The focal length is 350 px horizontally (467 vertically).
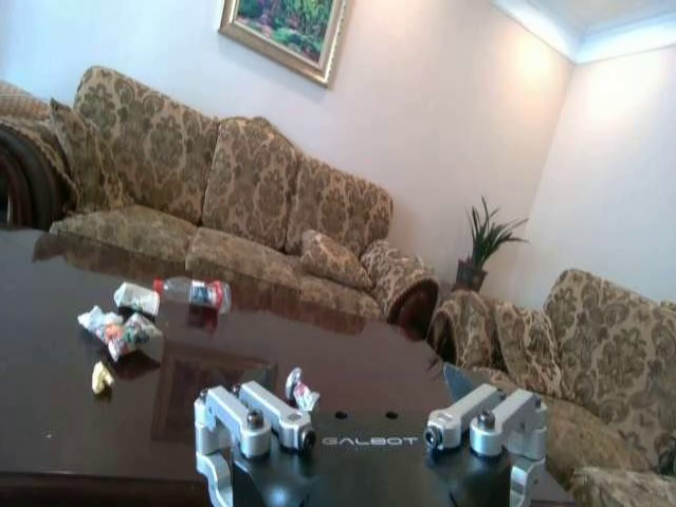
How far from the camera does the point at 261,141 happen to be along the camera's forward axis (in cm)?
237.8

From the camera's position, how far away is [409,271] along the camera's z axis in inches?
83.82

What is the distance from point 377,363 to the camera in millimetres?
1234

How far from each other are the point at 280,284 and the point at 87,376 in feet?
3.82

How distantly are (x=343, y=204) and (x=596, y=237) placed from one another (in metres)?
2.15

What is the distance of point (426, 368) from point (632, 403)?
3.768 feet

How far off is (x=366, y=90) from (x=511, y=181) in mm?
1633

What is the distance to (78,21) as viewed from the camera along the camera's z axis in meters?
2.19

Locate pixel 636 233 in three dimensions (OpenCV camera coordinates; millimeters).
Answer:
(2277, -115, 2588)

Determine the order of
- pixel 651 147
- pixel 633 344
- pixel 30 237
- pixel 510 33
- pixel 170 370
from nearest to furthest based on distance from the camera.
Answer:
pixel 170 370
pixel 30 237
pixel 633 344
pixel 651 147
pixel 510 33

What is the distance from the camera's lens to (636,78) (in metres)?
2.82

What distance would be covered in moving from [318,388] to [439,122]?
2566mm

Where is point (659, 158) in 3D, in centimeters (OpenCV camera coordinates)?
(241.5, -53.6, 255.7)

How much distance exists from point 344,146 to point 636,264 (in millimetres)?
2322

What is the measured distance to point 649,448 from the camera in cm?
155.3

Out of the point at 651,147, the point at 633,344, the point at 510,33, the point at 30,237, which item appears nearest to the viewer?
the point at 30,237

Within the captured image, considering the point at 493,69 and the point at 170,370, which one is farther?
the point at 493,69

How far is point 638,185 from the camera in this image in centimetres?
264.5

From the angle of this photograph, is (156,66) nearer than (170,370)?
No

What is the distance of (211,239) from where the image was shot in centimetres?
196.5

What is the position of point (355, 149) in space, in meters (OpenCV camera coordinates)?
(0.151, -0.645, 2.868)

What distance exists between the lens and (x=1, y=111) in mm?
1730
